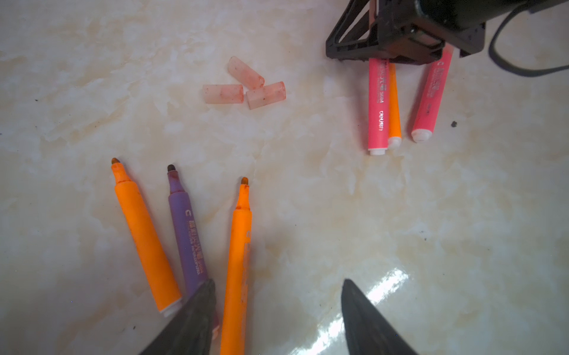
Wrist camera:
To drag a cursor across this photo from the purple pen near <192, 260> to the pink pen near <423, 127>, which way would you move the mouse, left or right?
right
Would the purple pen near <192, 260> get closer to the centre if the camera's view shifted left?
yes
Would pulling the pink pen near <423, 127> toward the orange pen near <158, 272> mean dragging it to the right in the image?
no
